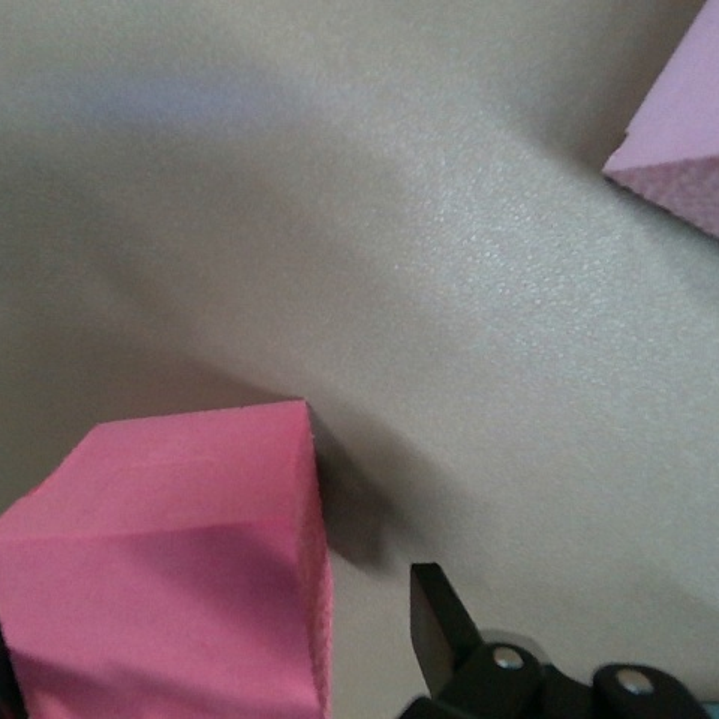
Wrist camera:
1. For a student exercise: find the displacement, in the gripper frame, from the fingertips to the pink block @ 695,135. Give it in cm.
8.5 cm to the right / 10.7 cm up / 5.0 cm back.
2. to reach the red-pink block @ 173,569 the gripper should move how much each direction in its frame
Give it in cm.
0.8 cm to the left / 3.1 cm up / 6.0 cm back.
